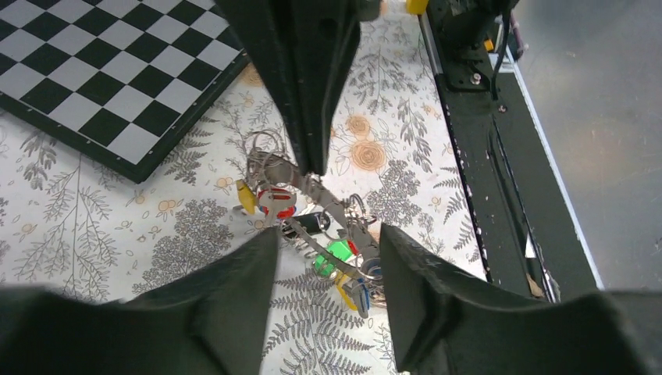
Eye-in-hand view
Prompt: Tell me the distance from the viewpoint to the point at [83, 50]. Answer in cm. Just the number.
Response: 37.0

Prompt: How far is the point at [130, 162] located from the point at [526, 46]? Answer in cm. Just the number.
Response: 55.5

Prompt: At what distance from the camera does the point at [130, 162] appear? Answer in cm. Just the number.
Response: 32.4

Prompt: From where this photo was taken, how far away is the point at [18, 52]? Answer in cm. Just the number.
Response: 35.8

